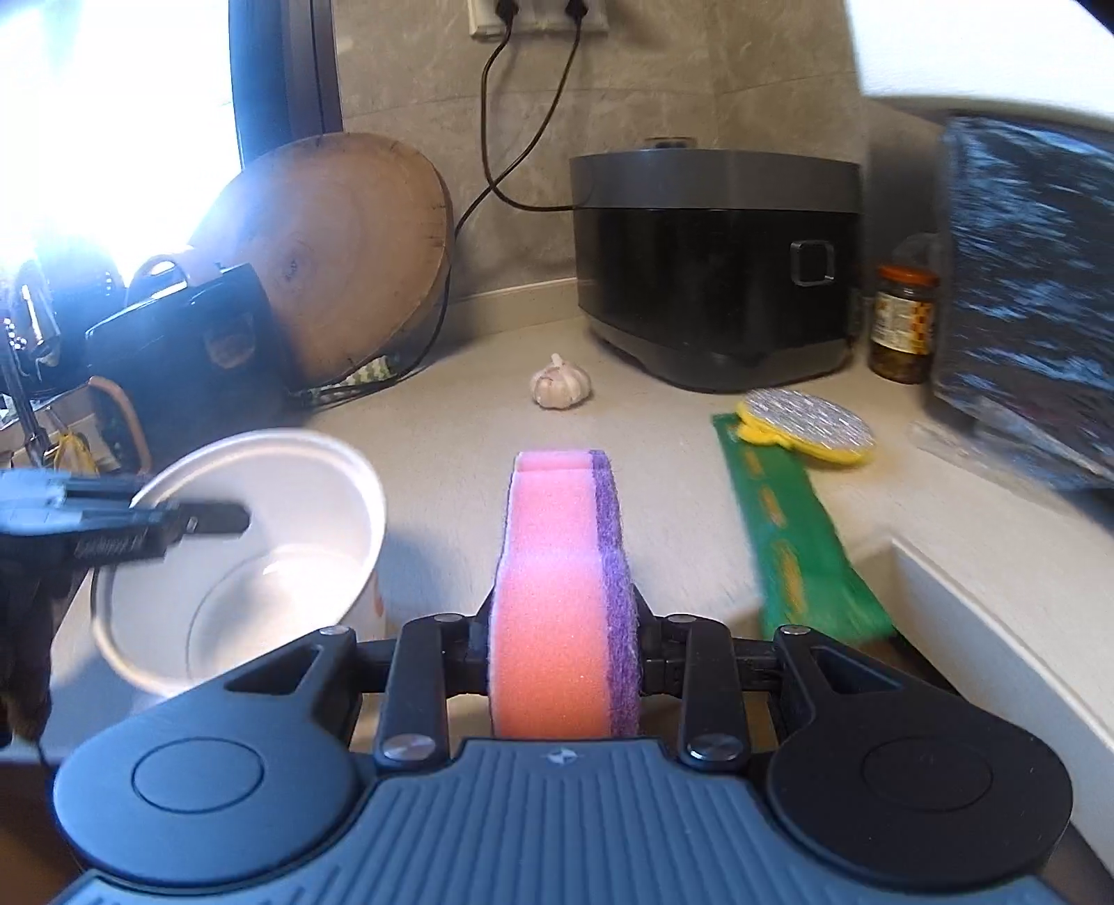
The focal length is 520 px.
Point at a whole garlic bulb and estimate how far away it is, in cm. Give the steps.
Pixel: (561, 382)
Endpoints: (542, 407), (579, 367)
Apparent size = sqrt((579 - 542)^2 + (407 - 367)^2) = 54 px
Real size ≈ 4.8 cm
Depth = focal length * real size / apparent size = 520 * 4.8 / 54 = 46.2 cm
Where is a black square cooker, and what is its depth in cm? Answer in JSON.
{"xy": [718, 265], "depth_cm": 39.5}
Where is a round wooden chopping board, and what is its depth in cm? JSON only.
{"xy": [349, 244], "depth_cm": 52.2}
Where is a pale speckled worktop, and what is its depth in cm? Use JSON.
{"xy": [446, 418], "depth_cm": 47.7}
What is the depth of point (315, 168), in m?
0.50
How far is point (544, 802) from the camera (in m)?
0.05
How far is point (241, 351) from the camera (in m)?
0.39
